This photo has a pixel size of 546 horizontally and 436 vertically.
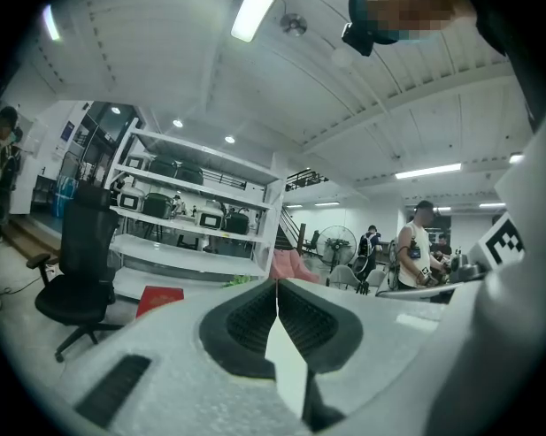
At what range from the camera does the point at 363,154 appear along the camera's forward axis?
90.66 inches

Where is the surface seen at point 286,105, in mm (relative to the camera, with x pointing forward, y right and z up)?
(1655, 193, 1711)

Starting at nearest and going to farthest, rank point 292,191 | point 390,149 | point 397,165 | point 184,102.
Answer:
point 184,102 → point 390,149 → point 397,165 → point 292,191

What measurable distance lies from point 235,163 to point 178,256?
1.31 m

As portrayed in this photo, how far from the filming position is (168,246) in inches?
61.12

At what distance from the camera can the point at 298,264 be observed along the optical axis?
217.2 cm

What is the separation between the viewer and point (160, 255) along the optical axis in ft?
3.98

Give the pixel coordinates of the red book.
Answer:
(159,301)

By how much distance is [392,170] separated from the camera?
2460 millimetres

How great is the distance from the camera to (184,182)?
1192 mm

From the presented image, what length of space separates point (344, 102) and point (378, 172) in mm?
2253

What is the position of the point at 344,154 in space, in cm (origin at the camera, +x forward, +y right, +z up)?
(251.4, 155.6, 138.2)

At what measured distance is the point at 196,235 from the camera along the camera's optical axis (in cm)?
296.6

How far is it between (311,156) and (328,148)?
1.391ft

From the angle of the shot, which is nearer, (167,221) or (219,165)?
(167,221)

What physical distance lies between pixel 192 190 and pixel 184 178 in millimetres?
204

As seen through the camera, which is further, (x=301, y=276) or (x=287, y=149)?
(x=287, y=149)

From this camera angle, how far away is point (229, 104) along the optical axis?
5.707 ft
